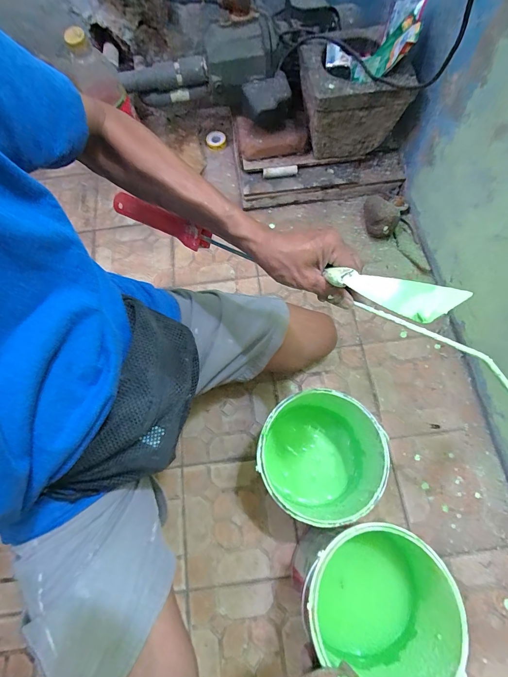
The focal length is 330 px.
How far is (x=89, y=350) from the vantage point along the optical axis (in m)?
0.31

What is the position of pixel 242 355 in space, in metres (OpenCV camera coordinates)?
(-0.019, 0.027, 0.515)

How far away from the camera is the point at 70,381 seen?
29.8 centimetres

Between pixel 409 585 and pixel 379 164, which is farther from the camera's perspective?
pixel 379 164

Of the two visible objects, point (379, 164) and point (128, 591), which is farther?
point (379, 164)

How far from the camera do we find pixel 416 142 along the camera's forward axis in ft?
2.54

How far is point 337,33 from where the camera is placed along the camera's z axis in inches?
28.75

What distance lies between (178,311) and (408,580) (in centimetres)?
53.6

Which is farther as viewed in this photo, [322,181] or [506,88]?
[322,181]

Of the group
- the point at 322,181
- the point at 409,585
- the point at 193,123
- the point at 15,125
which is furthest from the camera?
the point at 193,123

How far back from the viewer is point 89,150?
0.35m

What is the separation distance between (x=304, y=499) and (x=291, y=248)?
0.45 metres

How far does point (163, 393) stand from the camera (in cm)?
34.0

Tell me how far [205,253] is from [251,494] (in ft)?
1.80

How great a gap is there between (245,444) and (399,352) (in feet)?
1.25

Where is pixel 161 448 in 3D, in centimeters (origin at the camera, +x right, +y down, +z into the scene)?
(-10.1, 12.1, 35.8)

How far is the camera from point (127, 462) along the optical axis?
35.4cm

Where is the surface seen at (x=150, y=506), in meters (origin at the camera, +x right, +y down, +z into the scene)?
(-0.135, 0.220, 0.427)

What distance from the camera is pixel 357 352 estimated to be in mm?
704

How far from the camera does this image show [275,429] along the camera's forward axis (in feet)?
2.10

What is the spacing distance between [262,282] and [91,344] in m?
0.52

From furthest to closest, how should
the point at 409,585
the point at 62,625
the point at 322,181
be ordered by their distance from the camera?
the point at 322,181, the point at 409,585, the point at 62,625

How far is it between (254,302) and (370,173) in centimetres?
53.9
